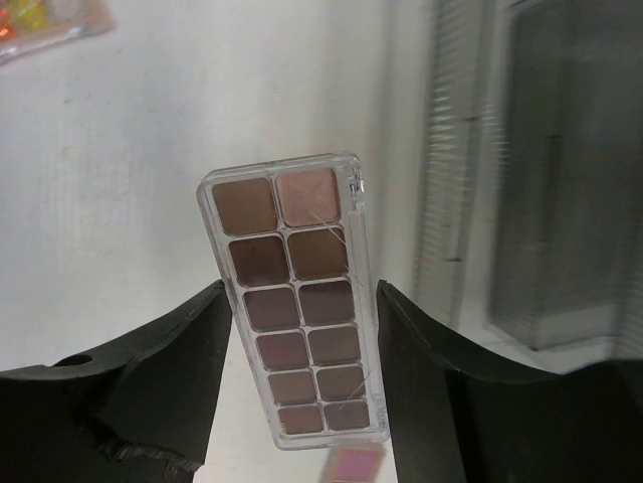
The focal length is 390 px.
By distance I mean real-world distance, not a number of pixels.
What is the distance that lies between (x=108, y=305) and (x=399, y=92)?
0.798 ft

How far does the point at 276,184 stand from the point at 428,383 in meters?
0.07

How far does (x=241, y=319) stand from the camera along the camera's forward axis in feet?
0.46

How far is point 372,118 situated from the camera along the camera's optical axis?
271 mm

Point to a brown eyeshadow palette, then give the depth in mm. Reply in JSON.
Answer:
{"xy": [296, 303], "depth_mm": 137}

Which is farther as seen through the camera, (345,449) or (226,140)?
(345,449)

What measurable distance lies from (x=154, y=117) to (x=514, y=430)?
0.816 feet

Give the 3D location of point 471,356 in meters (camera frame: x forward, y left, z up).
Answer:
(0.079, -0.030, -0.022)

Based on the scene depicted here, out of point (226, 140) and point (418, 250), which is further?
point (418, 250)

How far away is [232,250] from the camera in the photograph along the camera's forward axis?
0.13 meters

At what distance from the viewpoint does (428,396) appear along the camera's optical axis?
3.04 inches

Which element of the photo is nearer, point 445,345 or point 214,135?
point 445,345

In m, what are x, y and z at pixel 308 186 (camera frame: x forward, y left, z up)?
(0.119, 0.004, 0.018)

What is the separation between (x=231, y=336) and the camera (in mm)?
285

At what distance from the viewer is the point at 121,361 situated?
7.4 centimetres

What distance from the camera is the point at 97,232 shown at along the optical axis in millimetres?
245

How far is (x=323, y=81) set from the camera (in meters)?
0.26

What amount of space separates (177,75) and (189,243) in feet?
0.34
